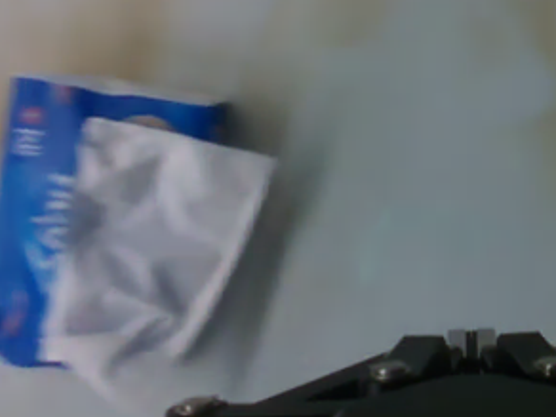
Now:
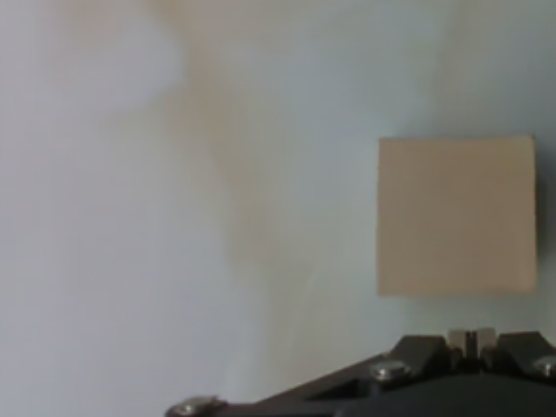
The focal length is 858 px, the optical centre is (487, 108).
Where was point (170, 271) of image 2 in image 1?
[534, 255]
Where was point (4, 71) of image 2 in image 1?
[426, 84]
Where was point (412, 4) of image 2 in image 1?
out of view
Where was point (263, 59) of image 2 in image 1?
out of view
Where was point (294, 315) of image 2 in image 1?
out of view
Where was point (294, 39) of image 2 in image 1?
out of view
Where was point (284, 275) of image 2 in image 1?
out of view
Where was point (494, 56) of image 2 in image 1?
out of view
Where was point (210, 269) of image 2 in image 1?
out of view
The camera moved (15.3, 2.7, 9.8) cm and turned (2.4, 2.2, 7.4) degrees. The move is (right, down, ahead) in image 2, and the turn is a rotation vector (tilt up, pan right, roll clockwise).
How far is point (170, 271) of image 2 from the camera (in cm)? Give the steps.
Same point in image 1: (534, 255)
Lens distortion: small
With the camera's turn undone = (534, 255) rotated by (-2.4, -2.2, -7.4) degrees = (522, 287)
Parallax in x = 522 - 170 = 352 px
Pixels from centre = 522 - 487 = 35 px
Depth = (focal length × move right - pixels from centre × move ahead) / parallax = (858 × 15.3 - 35 × 9.8) / 352 = (13127.4 - 343) / 352 = 12784.4 / 352 = 36.3 cm
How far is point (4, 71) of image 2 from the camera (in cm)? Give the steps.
Same point in image 1: (426, 84)
Lens distortion: small
With the camera's turn undone = (426, 84) rotated by (-2.4, -2.2, -7.4) degrees = (393, 130)
Parallax in x = 393 - 4 = 389 px
Pixels from centre = 393 - 487 = -94 px
Depth = (focal length × move right - pixels from centre × move ahead) / parallax = (858 × 15.3 - (-94) × 9.8) / 389 = (13127.4 - (-921.2)) / 389 = 14048.6 / 389 = 36.1 cm
